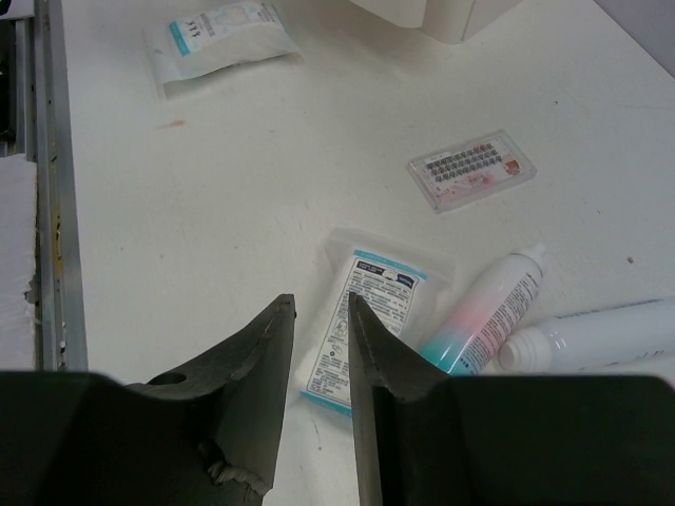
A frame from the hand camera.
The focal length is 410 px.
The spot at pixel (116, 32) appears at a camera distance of 51.2 centimetres.
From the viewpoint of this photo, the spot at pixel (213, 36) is 44.7 centimetres away.
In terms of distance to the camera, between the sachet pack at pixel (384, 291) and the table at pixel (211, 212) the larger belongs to the table.
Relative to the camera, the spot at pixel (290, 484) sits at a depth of 29.0 centimetres.
